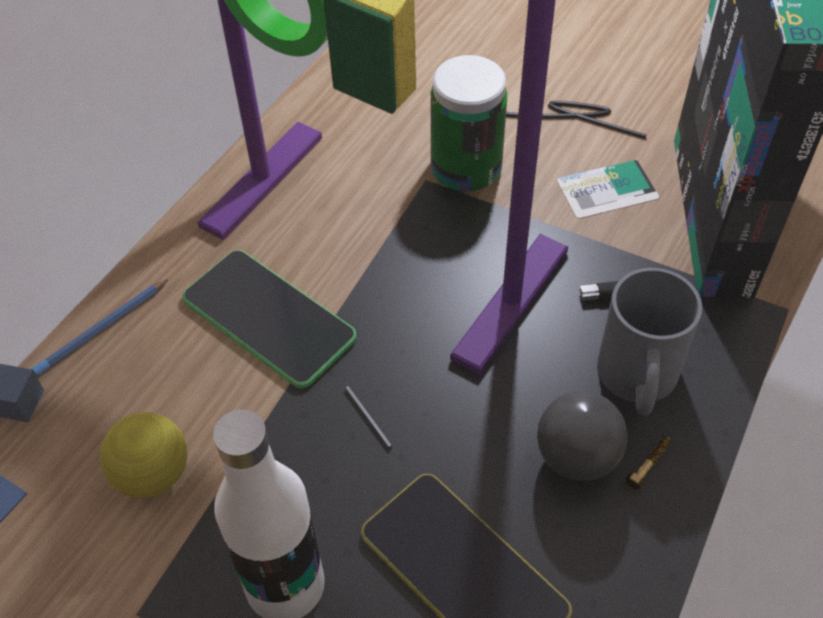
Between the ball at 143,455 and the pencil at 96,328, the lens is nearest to the ball.
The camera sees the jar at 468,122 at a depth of 0.943 metres.
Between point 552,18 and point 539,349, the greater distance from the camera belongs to point 539,349.
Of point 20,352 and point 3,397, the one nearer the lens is point 3,397.
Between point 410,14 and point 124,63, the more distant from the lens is point 124,63.
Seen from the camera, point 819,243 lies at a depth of 0.979 metres.
